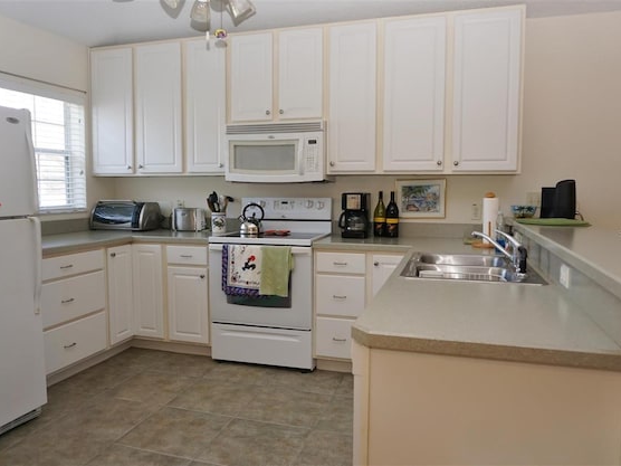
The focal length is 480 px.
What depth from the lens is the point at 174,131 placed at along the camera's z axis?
11.9 feet

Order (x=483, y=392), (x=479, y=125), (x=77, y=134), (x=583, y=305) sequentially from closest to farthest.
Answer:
(x=483, y=392) < (x=583, y=305) < (x=479, y=125) < (x=77, y=134)

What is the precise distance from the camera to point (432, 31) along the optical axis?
3025mm

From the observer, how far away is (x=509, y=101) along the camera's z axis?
2.94 meters

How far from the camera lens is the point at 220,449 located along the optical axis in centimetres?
223

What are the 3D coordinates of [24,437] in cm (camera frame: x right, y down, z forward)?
(-139, 99, 230)

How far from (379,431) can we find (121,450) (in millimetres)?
1560

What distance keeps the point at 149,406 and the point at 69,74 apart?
2.57 meters

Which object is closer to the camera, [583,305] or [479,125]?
[583,305]

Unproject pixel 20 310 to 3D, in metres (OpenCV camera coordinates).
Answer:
(-1.44, 0.38, 2.35)

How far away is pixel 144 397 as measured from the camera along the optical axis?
278 cm

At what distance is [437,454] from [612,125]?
9.25 ft

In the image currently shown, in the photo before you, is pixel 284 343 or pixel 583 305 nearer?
pixel 583 305

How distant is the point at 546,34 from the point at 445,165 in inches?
43.5

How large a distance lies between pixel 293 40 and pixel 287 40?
0.14 feet

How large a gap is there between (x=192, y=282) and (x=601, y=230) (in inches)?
97.5

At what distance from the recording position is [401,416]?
117cm

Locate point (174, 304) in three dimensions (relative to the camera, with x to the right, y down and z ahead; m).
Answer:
(-0.97, 0.51, 3.43)

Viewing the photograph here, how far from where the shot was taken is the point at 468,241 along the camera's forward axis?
9.97ft

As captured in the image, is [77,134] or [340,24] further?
[77,134]

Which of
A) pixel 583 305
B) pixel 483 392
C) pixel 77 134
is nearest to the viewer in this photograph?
pixel 483 392

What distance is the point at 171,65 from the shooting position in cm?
357

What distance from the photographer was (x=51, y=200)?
11.6ft
